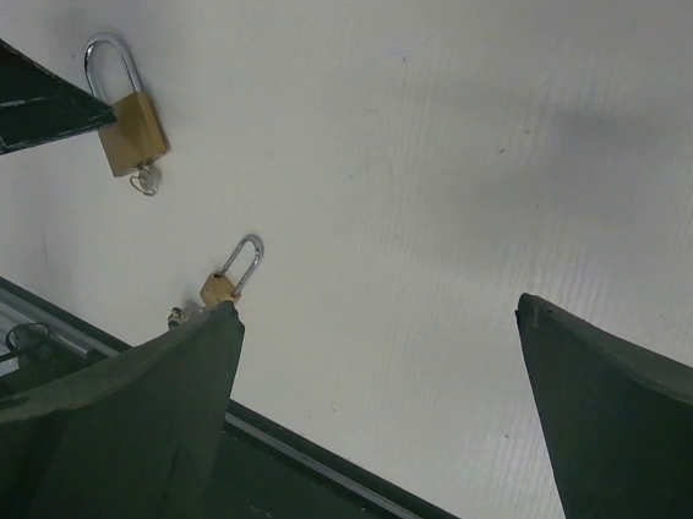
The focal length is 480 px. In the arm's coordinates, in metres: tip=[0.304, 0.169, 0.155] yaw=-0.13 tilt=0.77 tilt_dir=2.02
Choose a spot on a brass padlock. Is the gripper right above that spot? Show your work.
Brass padlock: pixel (132, 145)
Where the gripper would land: (499, 224)
Offset right in the image ≈ -0.293 m
Offset up in the image ≈ 0.040 m
Image right, in the arm's axes = (cos(yaw), sin(yaw)) = (cos(-0.13), sin(-0.13)) = (0.992, -0.130)
Image up, in the arm's axes = (-sin(yaw), cos(yaw)) = (0.130, 0.992)
Move = offset right × image right + offset up × image up = -0.293 × (0.992, -0.130) + 0.040 × (0.130, 0.992) = (-0.285, 0.078) m
Target = tip + move = (0.304, 0.169) + (-0.285, 0.078) = (0.019, 0.247) m
Length of the move = √((-0.285)² + 0.078²) = 0.295 m
Lined up (within 0.02 m)? 0.295 ≥ 0.02, so no
